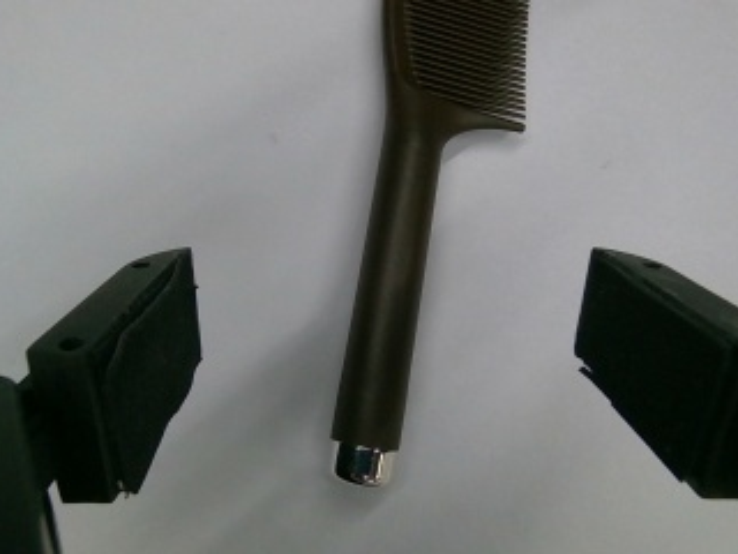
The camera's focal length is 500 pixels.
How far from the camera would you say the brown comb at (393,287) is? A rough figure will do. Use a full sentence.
From the viewpoint of this photo, the brown comb at (393,287) is 14 centimetres away.
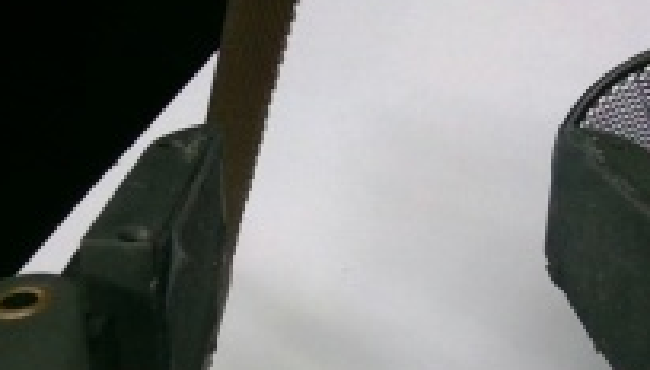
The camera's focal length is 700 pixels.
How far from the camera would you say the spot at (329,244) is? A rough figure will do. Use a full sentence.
From the viewpoint of this photo, the spot at (329,244) is 38 centimetres away.
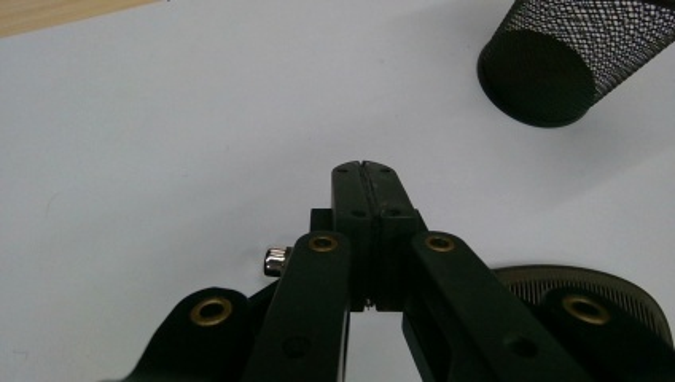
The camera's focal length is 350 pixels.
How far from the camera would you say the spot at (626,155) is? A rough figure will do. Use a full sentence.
From the viewpoint of this photo, the spot at (626,155) is 23 centimetres away.
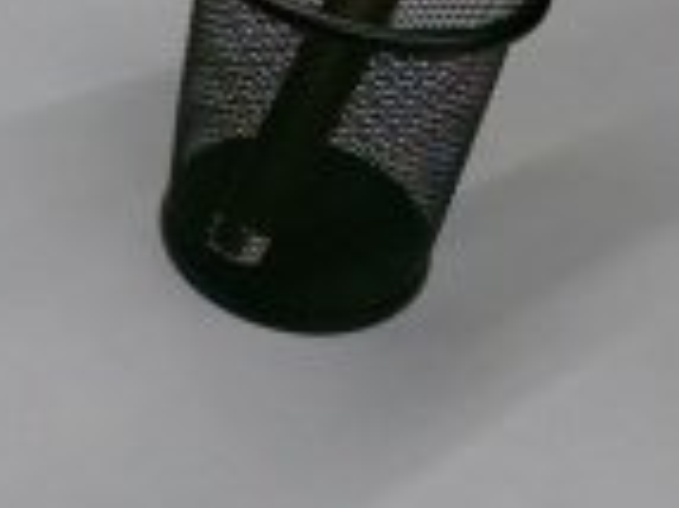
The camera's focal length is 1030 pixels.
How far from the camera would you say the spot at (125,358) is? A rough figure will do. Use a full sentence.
From the viewpoint of this photo, the spot at (125,358) is 27 centimetres away.
